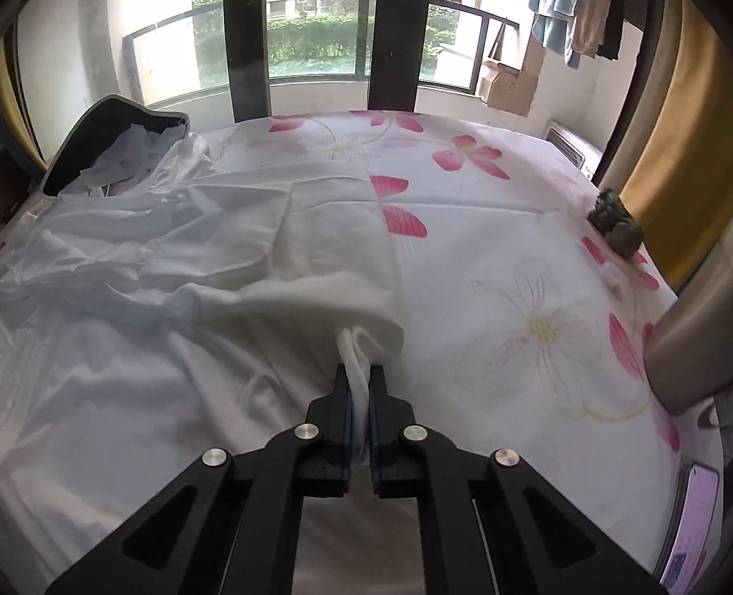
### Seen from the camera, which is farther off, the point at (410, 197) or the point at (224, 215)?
The point at (410, 197).

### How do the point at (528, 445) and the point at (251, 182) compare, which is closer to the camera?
The point at (528, 445).

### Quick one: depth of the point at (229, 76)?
About 34.4 cm.

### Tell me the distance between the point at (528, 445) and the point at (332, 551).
About 9.5 cm.

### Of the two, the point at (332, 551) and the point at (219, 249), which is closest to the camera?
The point at (332, 551).

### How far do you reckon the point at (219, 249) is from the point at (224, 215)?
About 3.1 cm.

